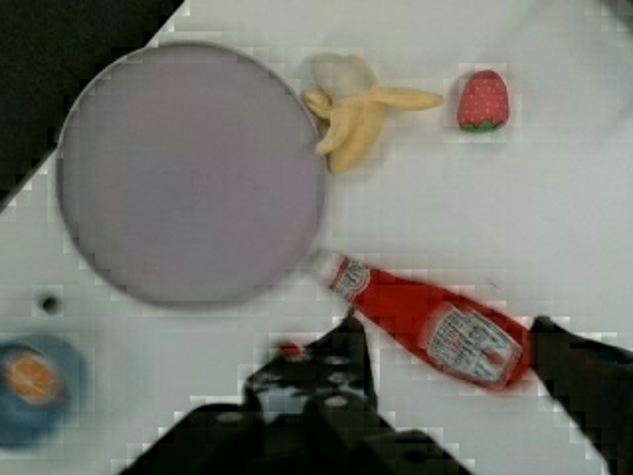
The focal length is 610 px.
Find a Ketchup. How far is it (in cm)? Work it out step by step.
Position in the image: (430, 331)
Edges: (415, 357), (445, 288)
Span in the image = √((445 − 415)² + (357 − 288)²) = 75 px
True span ≈ 6.9 cm
Depth = focal length × true span / span in the image = 610 × 6.9 / 75 = 56.1 cm
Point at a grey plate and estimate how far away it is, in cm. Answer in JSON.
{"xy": [190, 171], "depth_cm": 56.7}
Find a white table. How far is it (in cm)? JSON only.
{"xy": [598, 228], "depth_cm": 60.0}
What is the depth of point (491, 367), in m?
0.541
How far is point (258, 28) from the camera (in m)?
0.569
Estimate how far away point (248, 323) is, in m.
0.580
